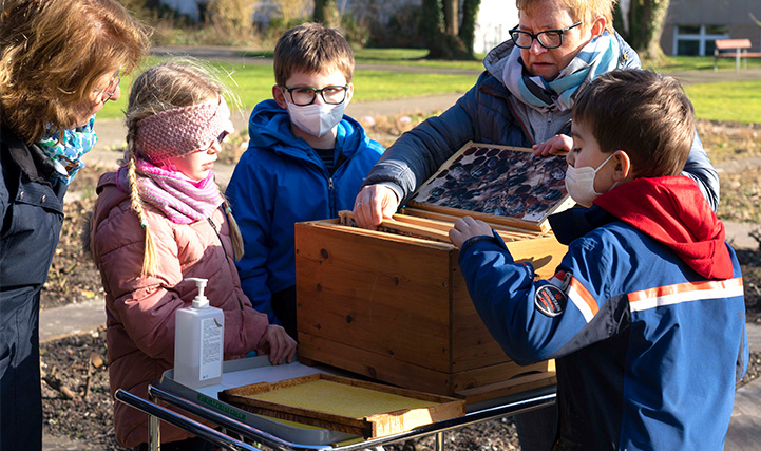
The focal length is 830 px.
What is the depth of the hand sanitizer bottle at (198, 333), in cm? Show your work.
Endpoints: (200, 278), (197, 389)
Real size: about 29.8 cm
Size in the image = sqrt((200 - 197)^2 + (389 - 278)^2) = 111 px
Distance = focal length * real size / size in the image = 830 * 29.8 / 111 = 222.8 cm
